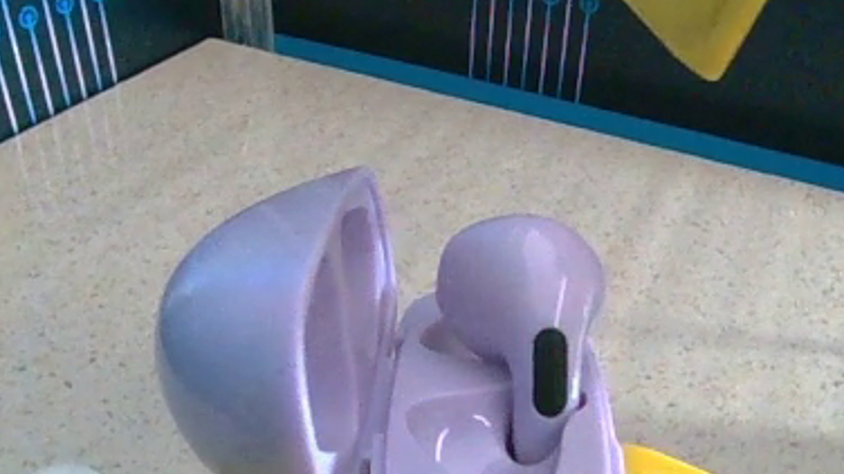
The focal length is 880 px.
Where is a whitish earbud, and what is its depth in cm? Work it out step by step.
Position in the image: (521, 281)
Edges: (487, 220), (579, 402)
Apparent size = sqrt((579 - 487)^2 + (402 - 220)^2) = 204 px
Real size: about 2.0 cm
Depth = focal length * real size / apparent size = 880 * 2.0 / 204 = 8.6 cm
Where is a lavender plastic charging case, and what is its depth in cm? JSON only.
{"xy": [297, 385], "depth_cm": 6.9}
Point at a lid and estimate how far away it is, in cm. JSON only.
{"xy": [277, 311], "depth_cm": 7.1}
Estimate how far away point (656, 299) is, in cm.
56.3
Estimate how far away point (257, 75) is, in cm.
82.0
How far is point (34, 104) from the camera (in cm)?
71.7
